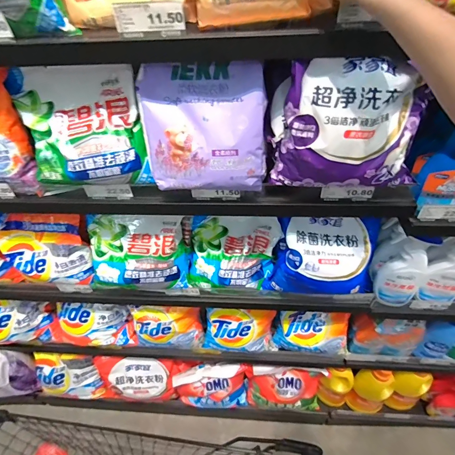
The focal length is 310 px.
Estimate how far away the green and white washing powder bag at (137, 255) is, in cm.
74.9
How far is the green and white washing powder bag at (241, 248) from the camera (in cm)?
78.2
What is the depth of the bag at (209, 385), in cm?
116.2
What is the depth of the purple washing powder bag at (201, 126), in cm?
50.2
